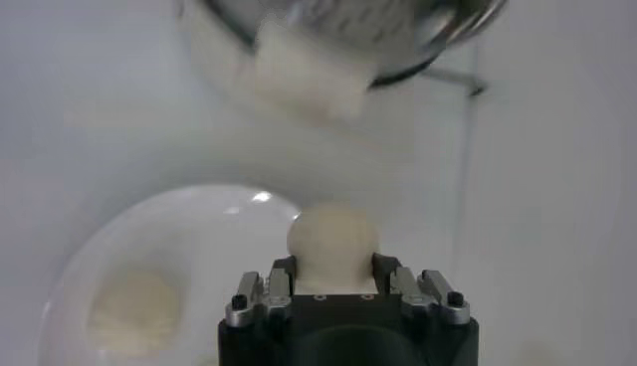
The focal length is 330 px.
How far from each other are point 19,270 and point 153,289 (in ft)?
0.389

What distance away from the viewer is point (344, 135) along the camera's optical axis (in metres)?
0.441

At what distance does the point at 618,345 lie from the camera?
0.615 m

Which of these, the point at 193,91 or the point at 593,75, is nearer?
the point at 193,91

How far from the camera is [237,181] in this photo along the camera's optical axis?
38.6 centimetres

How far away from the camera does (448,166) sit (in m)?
0.499

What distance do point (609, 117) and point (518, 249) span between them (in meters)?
0.357

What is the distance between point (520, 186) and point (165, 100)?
54.9cm

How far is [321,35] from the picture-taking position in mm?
214

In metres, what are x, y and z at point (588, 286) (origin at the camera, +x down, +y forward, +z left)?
(0.179, 0.594, -0.490)

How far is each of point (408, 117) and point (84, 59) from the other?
0.402 m

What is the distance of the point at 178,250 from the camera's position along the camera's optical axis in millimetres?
350

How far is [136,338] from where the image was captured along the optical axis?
0.317m

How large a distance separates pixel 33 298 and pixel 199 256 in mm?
152

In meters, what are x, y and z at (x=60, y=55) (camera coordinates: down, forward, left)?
(-0.136, 0.330, 0.265)

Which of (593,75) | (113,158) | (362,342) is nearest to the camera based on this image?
(362,342)

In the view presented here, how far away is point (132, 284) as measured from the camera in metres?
0.330

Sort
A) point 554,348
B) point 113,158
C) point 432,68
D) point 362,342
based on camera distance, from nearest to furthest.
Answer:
point 362,342
point 113,158
point 432,68
point 554,348

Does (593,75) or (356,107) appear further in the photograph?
(593,75)

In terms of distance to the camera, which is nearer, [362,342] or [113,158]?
[362,342]

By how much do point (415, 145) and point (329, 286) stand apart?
31.5 centimetres

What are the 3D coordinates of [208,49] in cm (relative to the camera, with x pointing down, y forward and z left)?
(-13.5, 31.6, 10.9)

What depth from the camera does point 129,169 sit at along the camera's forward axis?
0.346 m
